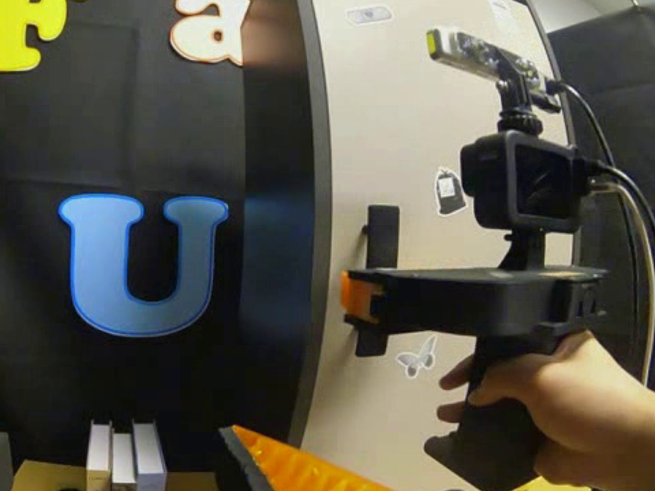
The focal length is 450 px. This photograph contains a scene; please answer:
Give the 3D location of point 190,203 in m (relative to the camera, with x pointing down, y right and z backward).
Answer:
(-0.090, -0.256, -0.788)

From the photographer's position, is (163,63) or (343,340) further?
(163,63)

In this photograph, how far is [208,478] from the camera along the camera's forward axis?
2.589 feet

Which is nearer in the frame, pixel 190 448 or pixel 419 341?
pixel 419 341

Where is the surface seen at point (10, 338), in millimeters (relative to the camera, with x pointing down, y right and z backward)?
(215, -573, -640)

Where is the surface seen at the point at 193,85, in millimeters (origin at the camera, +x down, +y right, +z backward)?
(-376, -252, -815)

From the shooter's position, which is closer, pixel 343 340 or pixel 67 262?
pixel 343 340

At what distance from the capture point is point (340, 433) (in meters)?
0.417

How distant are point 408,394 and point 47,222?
0.682 meters

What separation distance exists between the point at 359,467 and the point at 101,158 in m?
0.720

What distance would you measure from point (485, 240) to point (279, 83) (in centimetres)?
30.8

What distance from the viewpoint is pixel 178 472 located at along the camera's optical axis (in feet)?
2.636

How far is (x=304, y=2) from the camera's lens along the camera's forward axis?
1.296 ft

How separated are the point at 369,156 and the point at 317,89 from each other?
8.5cm

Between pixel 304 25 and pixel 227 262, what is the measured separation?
0.551 meters

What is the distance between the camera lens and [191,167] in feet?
2.630

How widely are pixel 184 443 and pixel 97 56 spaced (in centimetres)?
94.7

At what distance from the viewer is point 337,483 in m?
0.115

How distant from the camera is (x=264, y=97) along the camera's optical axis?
56.9 cm

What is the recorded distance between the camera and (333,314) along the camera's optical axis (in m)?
0.401

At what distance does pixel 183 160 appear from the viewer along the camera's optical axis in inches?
31.30
